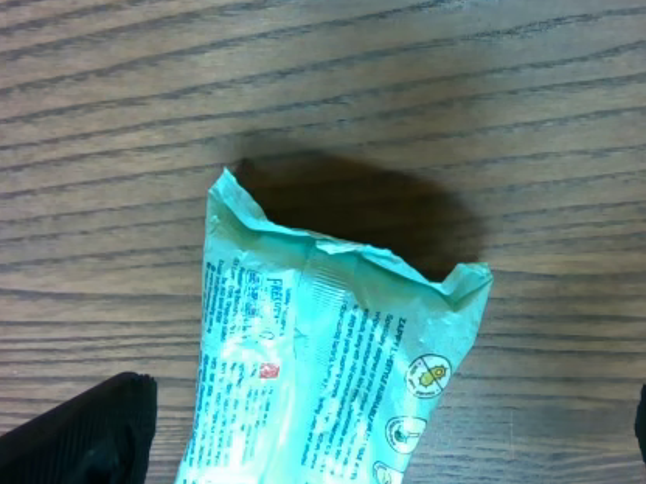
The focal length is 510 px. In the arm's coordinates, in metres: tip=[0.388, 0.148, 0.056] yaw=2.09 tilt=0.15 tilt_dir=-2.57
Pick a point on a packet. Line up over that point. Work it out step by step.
Packet: at (336, 340)
Going straight down, the gripper lands at: (400, 320)
Error right in the picture ≈ -0.016 m
Error up in the picture ≈ -0.008 m
Picture right, in the arm's axes = (cos(yaw), sin(yaw)) = (cos(2.09), sin(2.09)) = (-0.496, 0.868)
Picture up, in the arm's axes = (-sin(yaw), cos(yaw)) = (-0.868, -0.496)
Move = error right × picture right + error up × picture up = -0.016 × (-0.496, 0.868) + (-0.008) × (-0.868, -0.496) = (0.015, -0.010) m
Goal = tip + move = (0.388, 0.148) + (0.015, -0.010) = (0.403, 0.138) m
Length of the move = √(0.015² + (-0.010)²) = 0.018 m
Lined up before moving (within 0.02 m)? 0.018 < 0.02, so yes
